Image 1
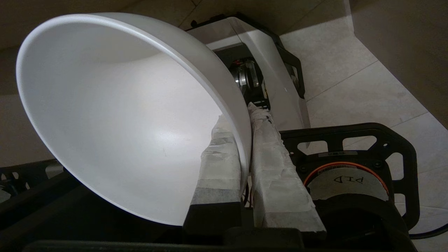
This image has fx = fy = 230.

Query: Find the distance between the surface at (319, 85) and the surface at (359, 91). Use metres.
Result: The Euclidean distance from the surface at (319, 85) to the surface at (359, 91) measures 0.20 metres.
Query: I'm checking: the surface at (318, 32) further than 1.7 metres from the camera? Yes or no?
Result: No
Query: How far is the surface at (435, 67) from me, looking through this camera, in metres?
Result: From where the picture was taken, the surface at (435, 67) is about 0.33 metres away.
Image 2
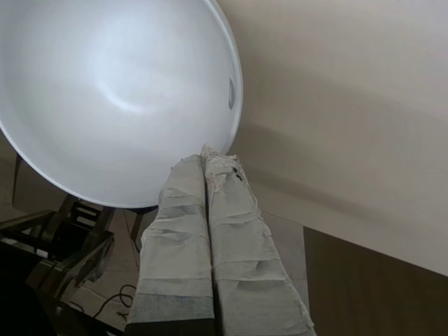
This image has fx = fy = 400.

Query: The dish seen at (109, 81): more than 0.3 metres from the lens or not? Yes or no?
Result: No
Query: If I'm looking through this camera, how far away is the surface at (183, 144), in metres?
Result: Along the camera's viewing axis, the surface at (183, 144) is 0.20 metres out.
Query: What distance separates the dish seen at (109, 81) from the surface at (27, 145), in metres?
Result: In the real scene, the dish seen at (109, 81) and the surface at (27, 145) are separated by 0.05 metres, point to point.
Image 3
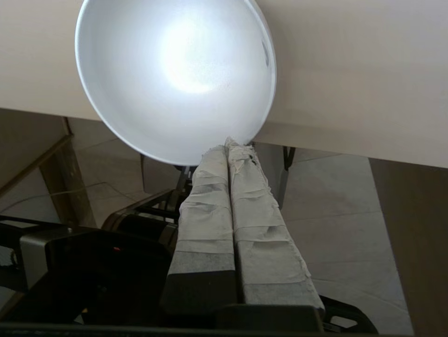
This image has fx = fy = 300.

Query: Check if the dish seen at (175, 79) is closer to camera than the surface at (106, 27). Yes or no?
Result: No
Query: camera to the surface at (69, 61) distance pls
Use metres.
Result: The estimated depth of the surface at (69, 61) from the camera is 0.24 metres.
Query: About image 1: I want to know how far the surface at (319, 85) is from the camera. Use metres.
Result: Judging by eye, the surface at (319, 85) is 1.04 metres from the camera.
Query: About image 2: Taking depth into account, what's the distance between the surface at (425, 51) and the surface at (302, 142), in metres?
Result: Taking depth into account, the surface at (425, 51) and the surface at (302, 142) are 0.07 metres apart.
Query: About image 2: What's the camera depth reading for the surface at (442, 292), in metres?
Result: Relative to the camera, the surface at (442, 292) sits at a depth of 0.39 metres.
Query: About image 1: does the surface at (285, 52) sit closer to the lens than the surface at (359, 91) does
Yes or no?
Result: Yes
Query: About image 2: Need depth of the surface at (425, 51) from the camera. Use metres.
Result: The surface at (425, 51) sits 0.20 metres from the camera.
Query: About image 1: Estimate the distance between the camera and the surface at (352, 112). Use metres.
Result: Looking through the camera, the surface at (352, 112) is about 1.14 metres away.
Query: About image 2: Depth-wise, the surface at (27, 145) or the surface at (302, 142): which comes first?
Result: Out of the surface at (27, 145) and the surface at (302, 142), closest to the camera is the surface at (27, 145).
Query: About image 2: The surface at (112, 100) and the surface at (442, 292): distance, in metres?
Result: Measured in 3D, the distance from the surface at (112, 100) to the surface at (442, 292) is 0.36 metres.
